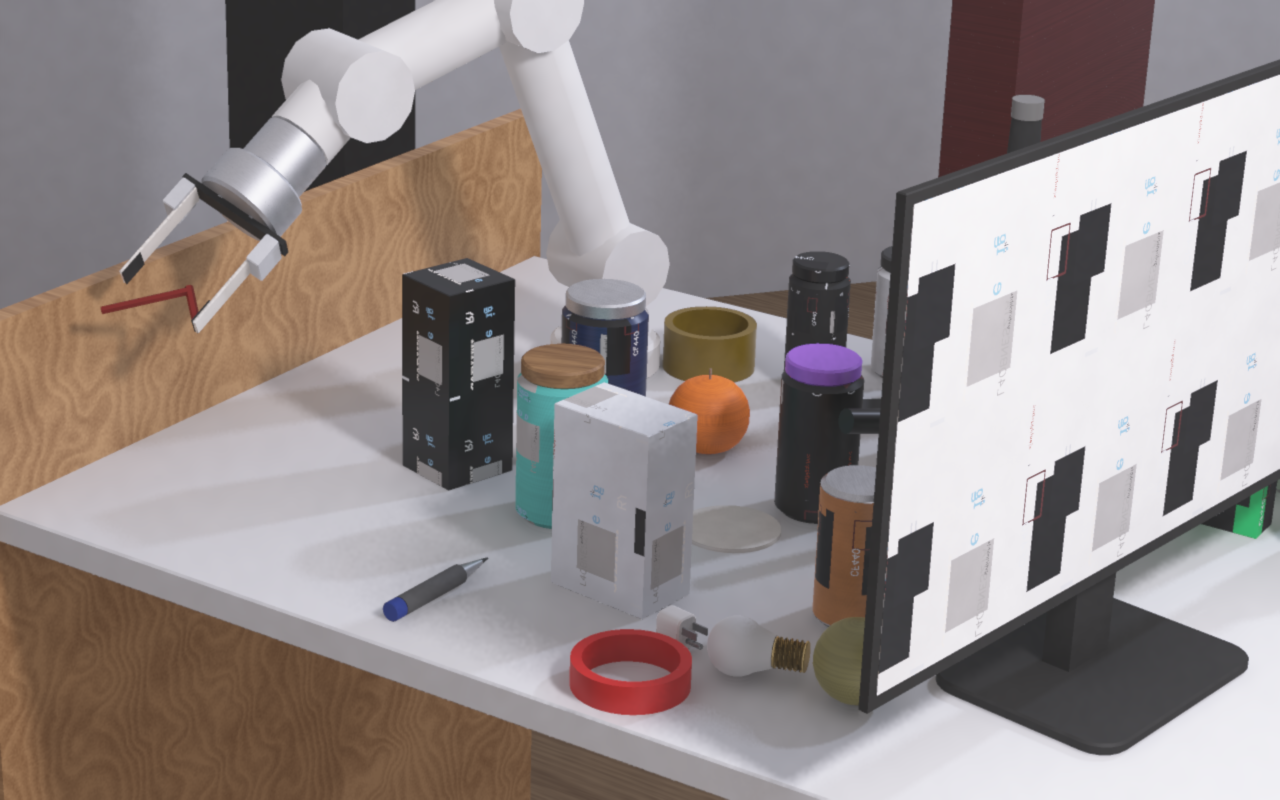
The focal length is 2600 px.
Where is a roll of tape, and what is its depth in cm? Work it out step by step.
Location: (629, 691)
Endpoints: (570, 672), (691, 672)
Apparent span = 691 - 570 = 121 px
Actual span ≈ 9.2 cm
Depth = focal length × actual span / apparent span = 2600 × 9.2 / 121 = 197.7 cm
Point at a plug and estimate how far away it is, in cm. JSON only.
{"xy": [680, 626], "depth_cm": 203.8}
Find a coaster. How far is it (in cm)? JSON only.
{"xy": [734, 529], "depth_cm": 225.2}
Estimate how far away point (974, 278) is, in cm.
173.6
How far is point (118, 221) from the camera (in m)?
4.900
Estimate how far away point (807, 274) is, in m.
2.499
